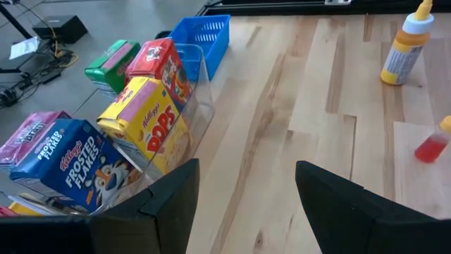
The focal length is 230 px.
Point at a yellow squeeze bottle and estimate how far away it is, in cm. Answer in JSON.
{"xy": [406, 44], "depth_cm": 29.0}
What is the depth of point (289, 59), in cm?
42.7
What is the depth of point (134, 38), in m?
2.544
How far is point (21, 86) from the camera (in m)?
2.354
